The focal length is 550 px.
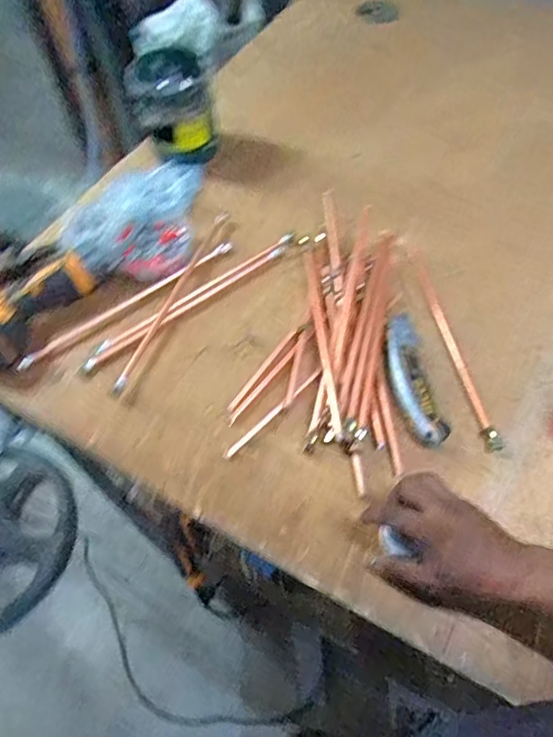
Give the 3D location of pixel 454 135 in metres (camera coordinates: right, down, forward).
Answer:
(0.299, -0.391, 0.926)

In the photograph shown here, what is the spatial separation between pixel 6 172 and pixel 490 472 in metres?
1.96

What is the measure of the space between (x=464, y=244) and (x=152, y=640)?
1044 mm

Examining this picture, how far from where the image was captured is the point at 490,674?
0.48m

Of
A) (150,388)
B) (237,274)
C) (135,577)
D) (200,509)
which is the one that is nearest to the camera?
(200,509)

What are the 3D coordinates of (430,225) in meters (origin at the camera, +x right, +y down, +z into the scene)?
(0.212, -0.197, 0.758)

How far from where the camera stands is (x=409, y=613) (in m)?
0.51

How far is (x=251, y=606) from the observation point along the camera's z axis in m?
1.21

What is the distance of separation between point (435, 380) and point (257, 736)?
36.14 inches

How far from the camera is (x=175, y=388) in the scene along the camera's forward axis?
2.092ft

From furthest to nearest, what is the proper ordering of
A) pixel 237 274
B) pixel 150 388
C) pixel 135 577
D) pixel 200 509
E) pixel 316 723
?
pixel 135 577 → pixel 316 723 → pixel 237 274 → pixel 150 388 → pixel 200 509

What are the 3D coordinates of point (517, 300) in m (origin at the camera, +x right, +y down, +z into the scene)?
(0.300, -0.085, 0.686)

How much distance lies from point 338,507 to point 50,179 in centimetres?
185.2

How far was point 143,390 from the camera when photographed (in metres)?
0.64

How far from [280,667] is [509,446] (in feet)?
2.75

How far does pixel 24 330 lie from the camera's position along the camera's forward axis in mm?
648

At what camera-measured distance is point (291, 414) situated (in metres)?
0.61

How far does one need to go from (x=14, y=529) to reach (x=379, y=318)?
1.10 m

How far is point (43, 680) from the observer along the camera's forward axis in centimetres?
119.8

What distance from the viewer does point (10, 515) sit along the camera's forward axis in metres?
1.33

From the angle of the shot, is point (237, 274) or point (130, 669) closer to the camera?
point (237, 274)

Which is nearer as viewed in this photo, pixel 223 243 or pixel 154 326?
pixel 154 326

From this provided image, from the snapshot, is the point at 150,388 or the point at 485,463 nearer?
the point at 485,463
